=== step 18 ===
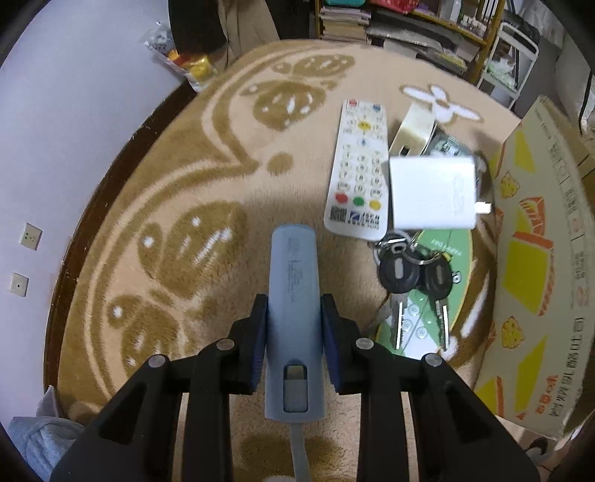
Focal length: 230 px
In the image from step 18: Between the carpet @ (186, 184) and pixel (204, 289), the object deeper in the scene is the carpet @ (186, 184).
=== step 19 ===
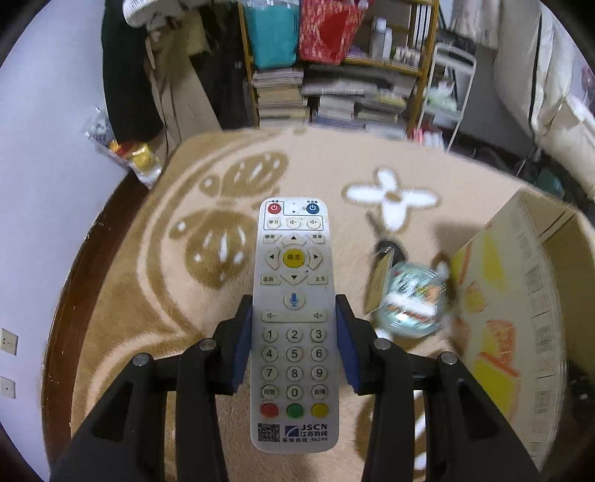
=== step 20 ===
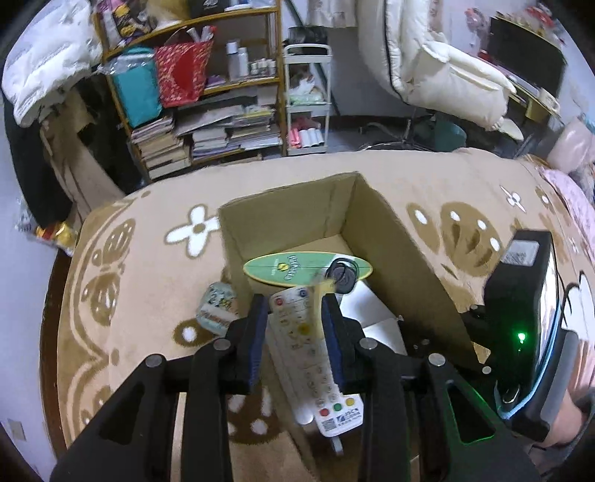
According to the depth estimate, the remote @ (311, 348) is 0.186 metres from the camera.
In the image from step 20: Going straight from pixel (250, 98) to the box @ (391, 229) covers 0.982 metres.
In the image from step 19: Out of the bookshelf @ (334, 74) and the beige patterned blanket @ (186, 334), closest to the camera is the beige patterned blanket.
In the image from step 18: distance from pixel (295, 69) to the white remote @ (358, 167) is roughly 0.220 metres
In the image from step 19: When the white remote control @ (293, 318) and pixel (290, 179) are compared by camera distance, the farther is pixel (290, 179).
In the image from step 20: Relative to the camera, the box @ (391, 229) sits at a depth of 0.198 metres.
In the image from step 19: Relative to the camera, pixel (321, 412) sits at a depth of 0.085 metres.
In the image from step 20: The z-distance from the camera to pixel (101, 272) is 0.287 metres.
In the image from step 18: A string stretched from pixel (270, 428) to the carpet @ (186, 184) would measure 0.223 metres.
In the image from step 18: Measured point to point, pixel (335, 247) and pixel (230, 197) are 0.100 metres apart.
